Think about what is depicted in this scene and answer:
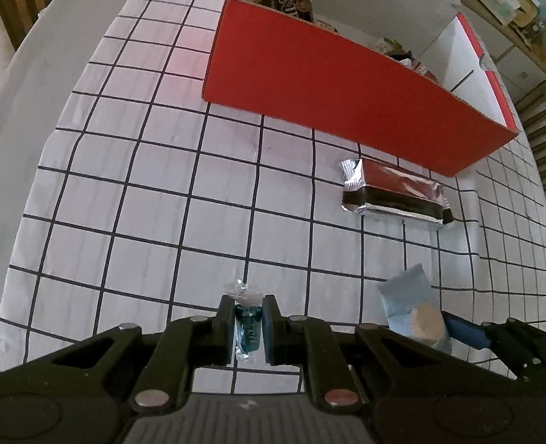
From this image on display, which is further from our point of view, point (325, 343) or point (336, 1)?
point (336, 1)

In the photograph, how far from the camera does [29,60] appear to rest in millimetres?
214

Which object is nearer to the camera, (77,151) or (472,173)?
(77,151)

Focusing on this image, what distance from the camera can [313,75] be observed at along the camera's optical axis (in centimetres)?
21.3

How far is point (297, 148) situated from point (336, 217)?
6.6cm

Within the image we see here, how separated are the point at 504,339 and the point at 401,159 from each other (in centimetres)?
19.8

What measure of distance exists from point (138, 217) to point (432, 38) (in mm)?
428

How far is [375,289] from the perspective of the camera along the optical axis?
24.9 cm

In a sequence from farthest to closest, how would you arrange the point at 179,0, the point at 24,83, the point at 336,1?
the point at 336,1
the point at 179,0
the point at 24,83

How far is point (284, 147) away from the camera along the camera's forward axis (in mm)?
264

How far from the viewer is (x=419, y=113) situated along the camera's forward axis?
231 mm

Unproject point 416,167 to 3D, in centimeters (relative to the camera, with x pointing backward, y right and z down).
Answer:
(-31.2, 15.1, -5.7)

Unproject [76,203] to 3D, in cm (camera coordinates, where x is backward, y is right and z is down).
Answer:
(-19.5, -13.6, -1.4)

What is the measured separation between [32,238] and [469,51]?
468mm

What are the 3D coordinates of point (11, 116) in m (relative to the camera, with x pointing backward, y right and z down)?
(-0.194, -0.217, -0.091)

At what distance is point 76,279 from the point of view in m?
0.180

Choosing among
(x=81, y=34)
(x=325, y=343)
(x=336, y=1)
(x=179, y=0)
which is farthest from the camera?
(x=336, y=1)

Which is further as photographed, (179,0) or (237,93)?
(179,0)

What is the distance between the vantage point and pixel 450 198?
316 millimetres

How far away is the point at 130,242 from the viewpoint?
0.658 feet

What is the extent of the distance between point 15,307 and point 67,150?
123 millimetres

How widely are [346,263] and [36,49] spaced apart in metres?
0.353

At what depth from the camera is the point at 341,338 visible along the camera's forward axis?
3.44 inches
